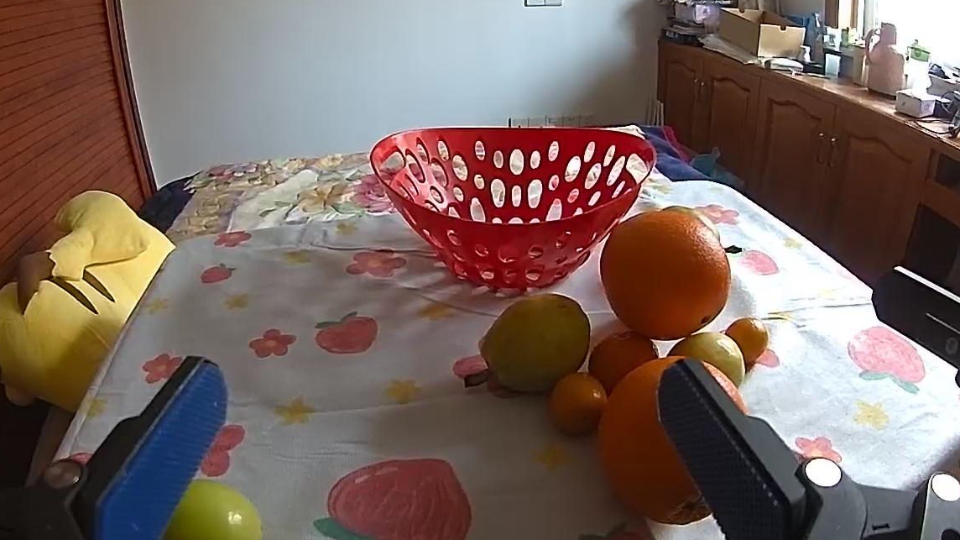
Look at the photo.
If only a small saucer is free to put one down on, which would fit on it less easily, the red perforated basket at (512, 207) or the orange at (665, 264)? the red perforated basket
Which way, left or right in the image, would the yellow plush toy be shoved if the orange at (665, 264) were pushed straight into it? left
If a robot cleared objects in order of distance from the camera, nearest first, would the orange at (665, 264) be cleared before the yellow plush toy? yes
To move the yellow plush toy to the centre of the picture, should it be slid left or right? right
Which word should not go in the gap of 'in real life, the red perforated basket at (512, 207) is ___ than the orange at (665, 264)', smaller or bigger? smaller
